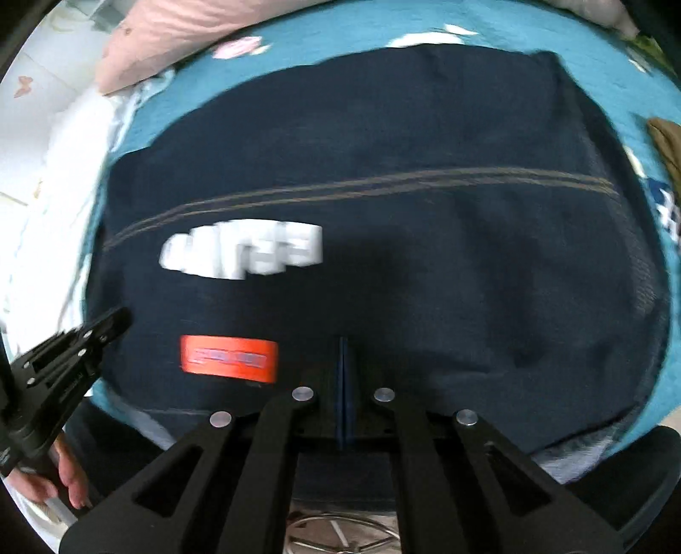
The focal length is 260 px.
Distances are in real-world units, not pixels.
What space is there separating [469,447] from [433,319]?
0.076 meters

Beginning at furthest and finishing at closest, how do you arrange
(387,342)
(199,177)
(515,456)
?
(199,177) → (387,342) → (515,456)

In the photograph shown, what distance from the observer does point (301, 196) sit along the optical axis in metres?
0.151

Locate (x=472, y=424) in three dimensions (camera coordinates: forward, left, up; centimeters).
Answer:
(6.4, -4.1, -4.5)

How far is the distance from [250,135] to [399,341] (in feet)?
0.572

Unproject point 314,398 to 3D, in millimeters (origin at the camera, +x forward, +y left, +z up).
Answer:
(79, 8, -39)

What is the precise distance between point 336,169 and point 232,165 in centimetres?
8.2

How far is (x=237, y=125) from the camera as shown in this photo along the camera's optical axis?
176 mm

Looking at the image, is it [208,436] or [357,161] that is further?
[357,161]

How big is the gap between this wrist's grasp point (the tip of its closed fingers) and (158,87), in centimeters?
58.0

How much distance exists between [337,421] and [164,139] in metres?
0.299

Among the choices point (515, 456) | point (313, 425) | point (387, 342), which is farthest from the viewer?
point (387, 342)

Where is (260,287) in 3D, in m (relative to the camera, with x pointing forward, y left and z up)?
(0.148, 0.045, -0.006)

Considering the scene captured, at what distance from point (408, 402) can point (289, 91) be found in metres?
0.213

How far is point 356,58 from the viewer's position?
0.499 feet

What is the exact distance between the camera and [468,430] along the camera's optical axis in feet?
0.205

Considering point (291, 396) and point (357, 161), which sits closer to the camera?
point (291, 396)

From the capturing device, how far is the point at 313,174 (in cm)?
15.2

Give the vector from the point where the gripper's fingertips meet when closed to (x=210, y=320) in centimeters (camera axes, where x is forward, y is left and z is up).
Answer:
(2.8, 8.5, 0.9)

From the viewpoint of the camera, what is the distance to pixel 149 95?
13.23 inches

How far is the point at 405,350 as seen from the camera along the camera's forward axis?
0.418 feet

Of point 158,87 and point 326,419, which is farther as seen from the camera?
point 158,87

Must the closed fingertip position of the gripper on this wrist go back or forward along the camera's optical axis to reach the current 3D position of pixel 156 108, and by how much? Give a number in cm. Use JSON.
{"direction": "forward", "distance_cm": 16.9}

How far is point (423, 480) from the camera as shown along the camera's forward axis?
47 mm

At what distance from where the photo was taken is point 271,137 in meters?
0.165

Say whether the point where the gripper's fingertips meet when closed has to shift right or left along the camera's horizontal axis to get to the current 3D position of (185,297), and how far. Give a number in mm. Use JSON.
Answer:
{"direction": "left", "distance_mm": 111}

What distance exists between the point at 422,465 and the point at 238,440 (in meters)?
0.053
